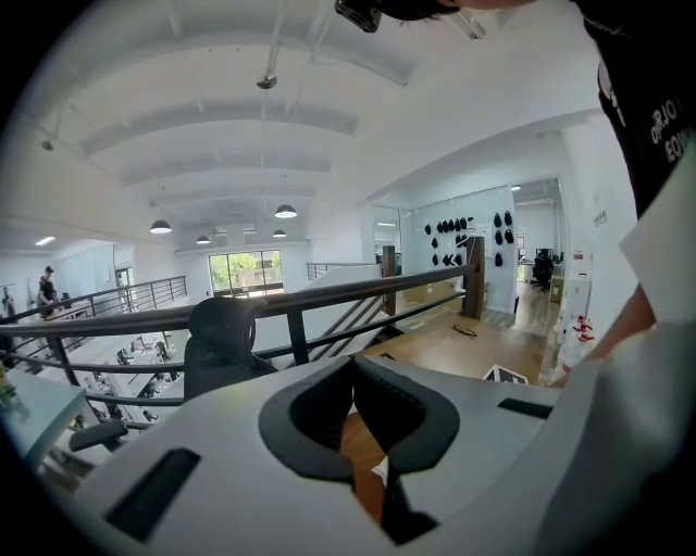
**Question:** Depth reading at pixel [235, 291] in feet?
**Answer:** ~16.8 ft

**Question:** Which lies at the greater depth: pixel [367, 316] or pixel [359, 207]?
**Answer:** pixel [359, 207]

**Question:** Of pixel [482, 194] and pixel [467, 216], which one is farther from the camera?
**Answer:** pixel [467, 216]

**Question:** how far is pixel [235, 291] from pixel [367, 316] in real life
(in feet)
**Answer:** ~16.7 ft

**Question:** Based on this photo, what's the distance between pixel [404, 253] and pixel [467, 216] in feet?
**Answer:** ~5.7 ft

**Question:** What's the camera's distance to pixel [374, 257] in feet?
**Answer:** ~11.7 ft

